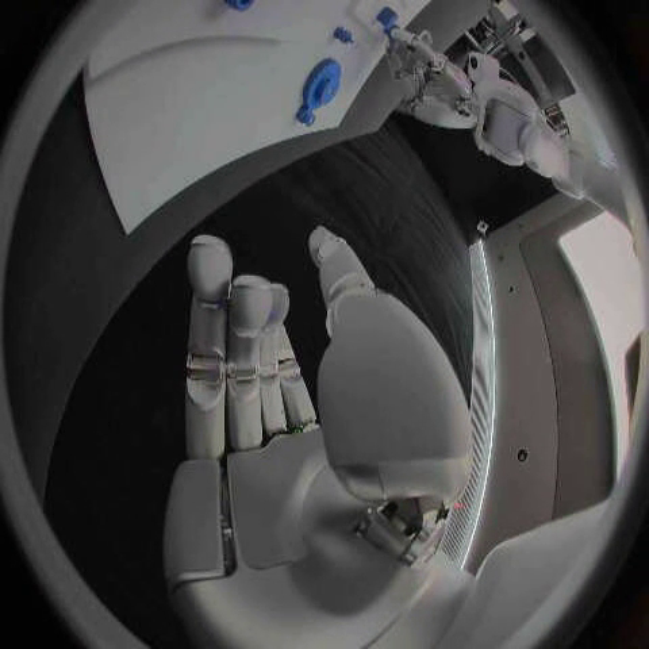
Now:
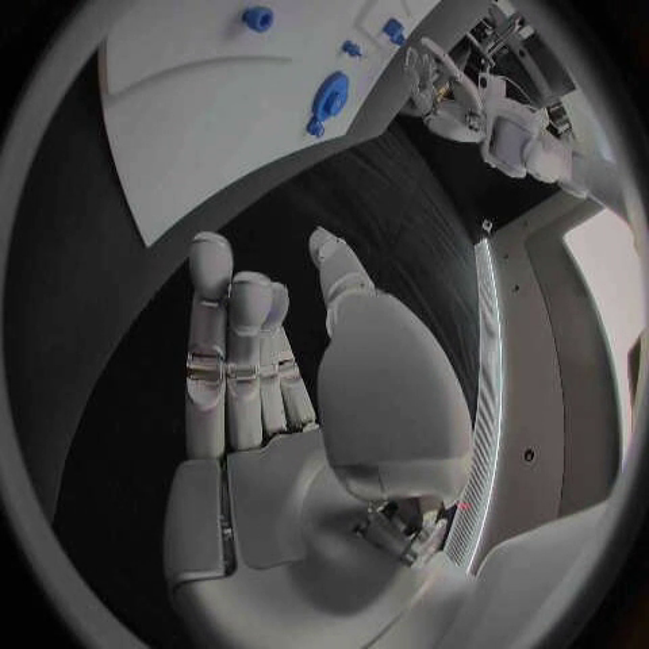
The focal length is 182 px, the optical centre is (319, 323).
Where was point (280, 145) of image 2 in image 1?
[269, 132]
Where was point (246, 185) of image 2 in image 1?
[234, 173]
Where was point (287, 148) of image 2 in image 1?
[276, 135]
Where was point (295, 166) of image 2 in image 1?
[286, 157]
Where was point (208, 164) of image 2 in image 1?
[192, 147]
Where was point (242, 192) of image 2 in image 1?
[230, 180]
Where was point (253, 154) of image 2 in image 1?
[240, 140]
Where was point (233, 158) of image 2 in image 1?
[218, 143]
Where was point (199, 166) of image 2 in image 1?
[182, 149]
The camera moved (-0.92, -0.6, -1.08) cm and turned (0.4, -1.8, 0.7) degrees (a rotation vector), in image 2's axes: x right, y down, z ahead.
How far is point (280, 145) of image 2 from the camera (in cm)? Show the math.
Match in image 1: (269, 132)
Lens distortion: too large to triangulate
Depth by eye: about 18.6 cm
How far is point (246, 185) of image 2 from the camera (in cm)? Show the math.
Match in image 1: (234, 173)
Lens distortion: too large to triangulate
Depth by eye: about 20.7 cm
